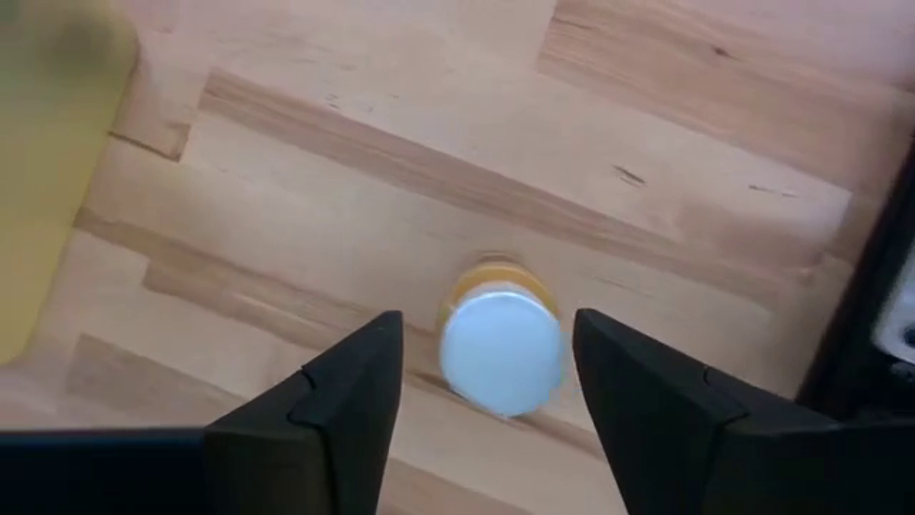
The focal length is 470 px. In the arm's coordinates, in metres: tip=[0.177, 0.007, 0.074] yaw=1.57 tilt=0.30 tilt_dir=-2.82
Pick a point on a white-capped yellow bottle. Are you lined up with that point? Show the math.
White-capped yellow bottle: pixel (499, 348)
Going straight down, the gripper lands at: (500, 332)
Gap right in the picture ≈ 0.000 m
Gap up in the picture ≈ 0.000 m
Picture right, in the arm's axes = (cos(yaw), sin(yaw)) = (cos(1.57), sin(1.57)) = (0.001, 1.000)
Picture up, in the arm's axes = (-sin(yaw), cos(yaw)) = (-1.000, 0.001)
Move = gap right × picture right + gap up × picture up = 0.000 × (0.001, 1.000) + 0.000 × (-1.000, 0.001) = (0.000, 0.000) m
New position = tip + move = (0.177, 0.007) + (0.000, 0.000) = (0.177, 0.007) m
Length of the move = √(0.000² + 0.000²) = 0.000 m
Lined up (within 0.02 m)? 0.000 < 0.02, so yes
